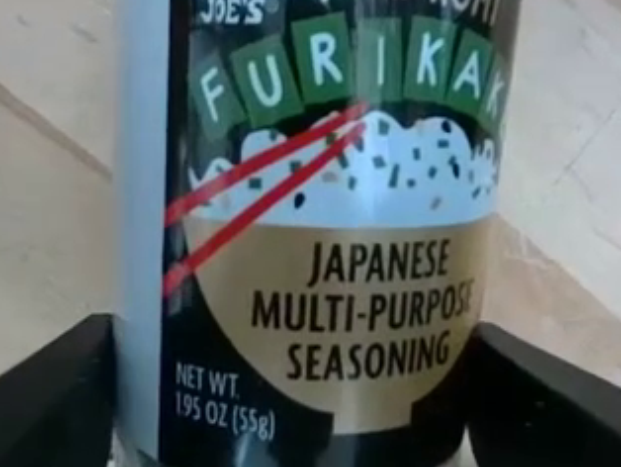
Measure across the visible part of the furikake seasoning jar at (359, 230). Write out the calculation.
True span ≈ 4.9 cm
Edges: (121, 230), (489, 230)
Span in pixels = 489 - 121 = 368 px
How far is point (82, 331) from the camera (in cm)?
9.8
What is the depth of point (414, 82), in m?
0.072
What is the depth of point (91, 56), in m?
0.127
